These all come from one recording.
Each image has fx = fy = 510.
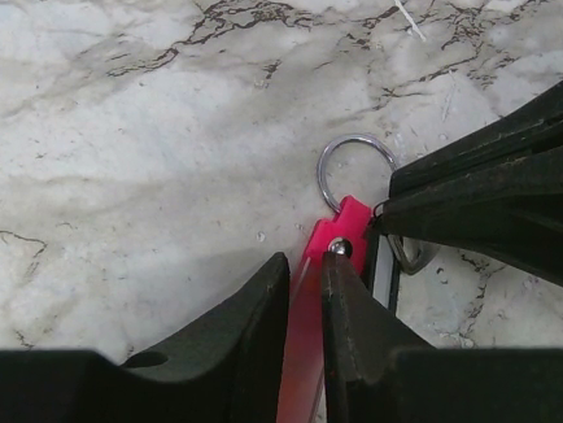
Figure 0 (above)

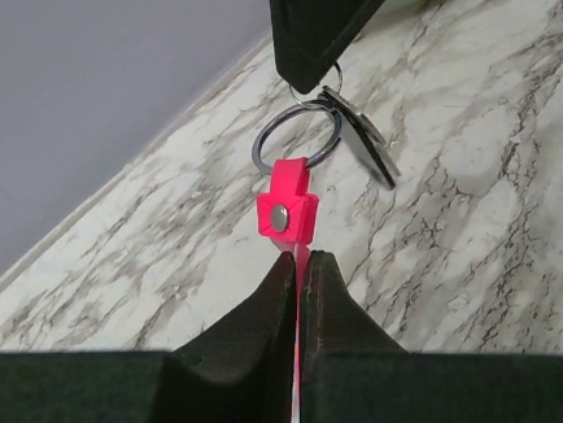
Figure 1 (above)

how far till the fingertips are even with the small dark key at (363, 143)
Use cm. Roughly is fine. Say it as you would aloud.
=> Five centimetres.
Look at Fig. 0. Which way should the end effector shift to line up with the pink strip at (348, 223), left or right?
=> Right.
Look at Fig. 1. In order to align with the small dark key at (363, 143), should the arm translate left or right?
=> Right.
